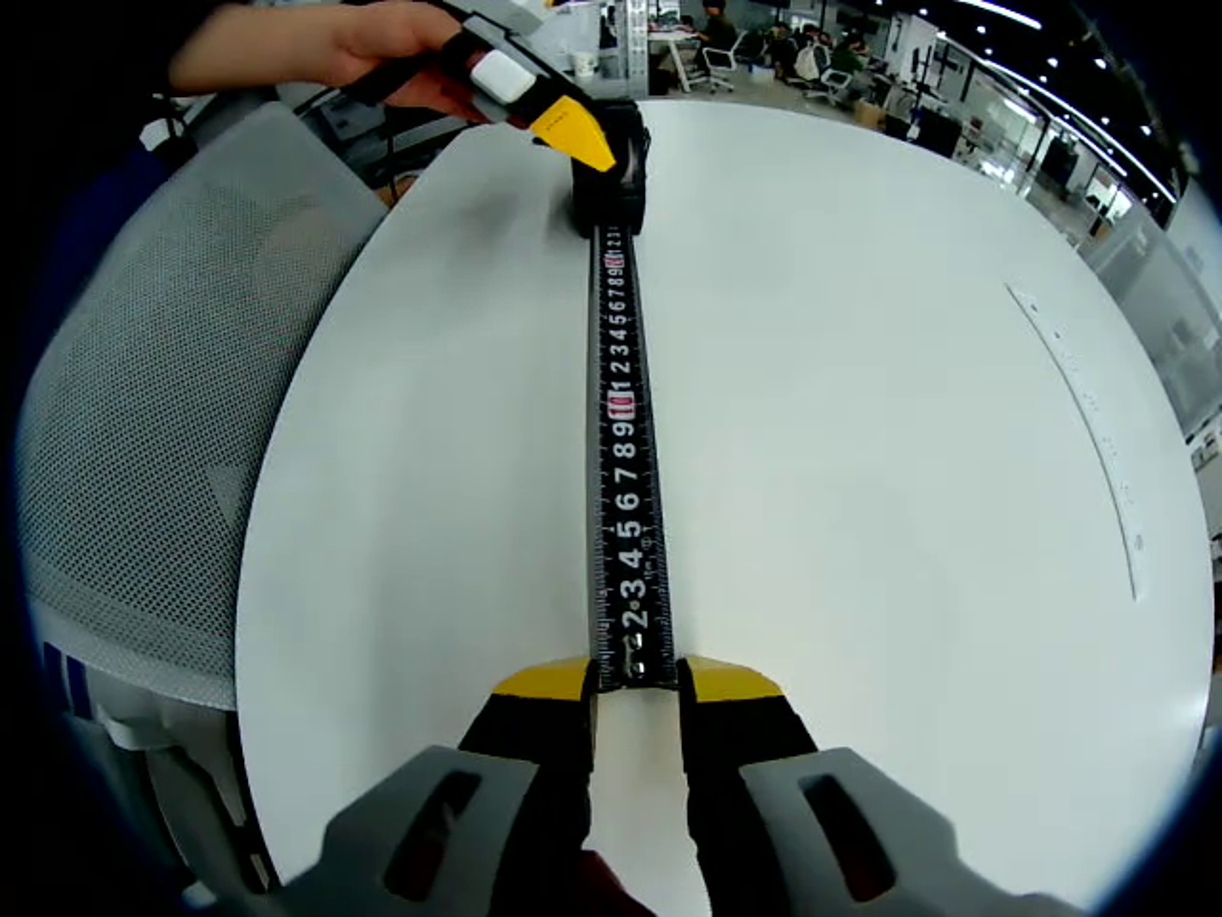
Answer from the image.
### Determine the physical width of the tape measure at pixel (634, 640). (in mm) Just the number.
22

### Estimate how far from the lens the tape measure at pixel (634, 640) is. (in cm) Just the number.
11.2

